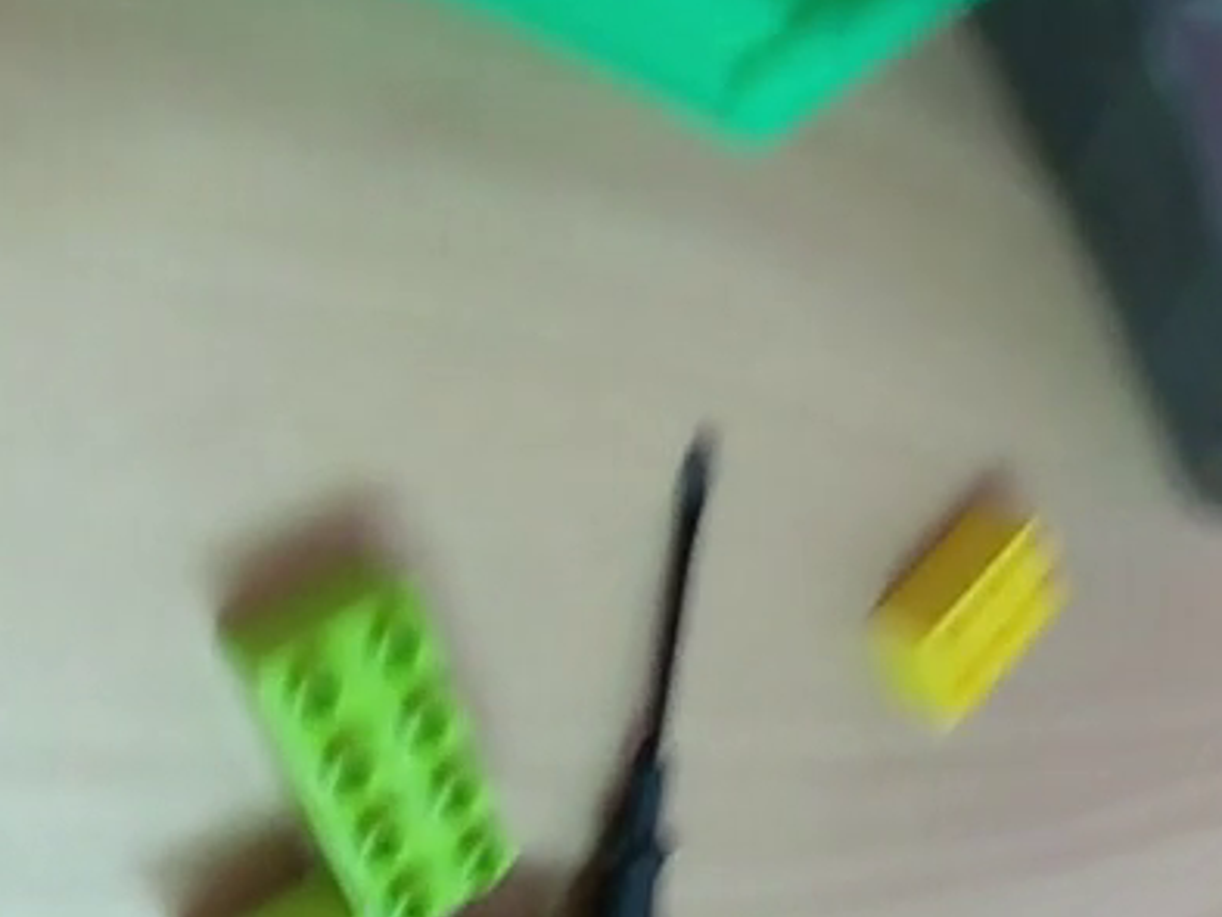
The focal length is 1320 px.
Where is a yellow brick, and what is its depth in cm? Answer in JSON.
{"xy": [962, 613], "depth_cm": 31.4}
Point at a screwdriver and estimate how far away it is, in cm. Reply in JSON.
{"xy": [617, 896], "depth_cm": 27.3}
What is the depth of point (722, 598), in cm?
28.7
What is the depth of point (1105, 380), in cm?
36.5
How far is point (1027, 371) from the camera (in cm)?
34.0
